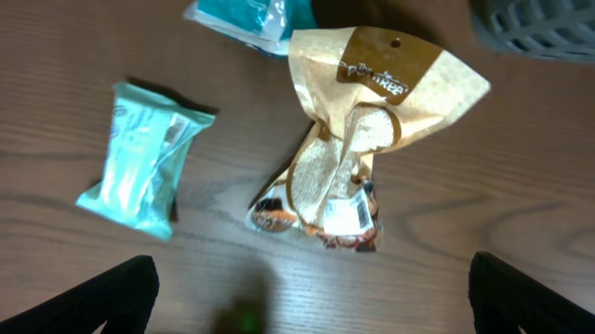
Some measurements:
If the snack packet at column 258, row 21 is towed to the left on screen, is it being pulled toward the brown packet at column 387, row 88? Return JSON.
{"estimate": "no"}
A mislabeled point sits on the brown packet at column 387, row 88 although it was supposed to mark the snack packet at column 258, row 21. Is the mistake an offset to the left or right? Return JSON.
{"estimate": "right"}
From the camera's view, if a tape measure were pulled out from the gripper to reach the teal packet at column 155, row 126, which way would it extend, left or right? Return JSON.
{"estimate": "left"}
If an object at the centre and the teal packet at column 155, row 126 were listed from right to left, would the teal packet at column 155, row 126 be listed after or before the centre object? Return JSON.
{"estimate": "after"}
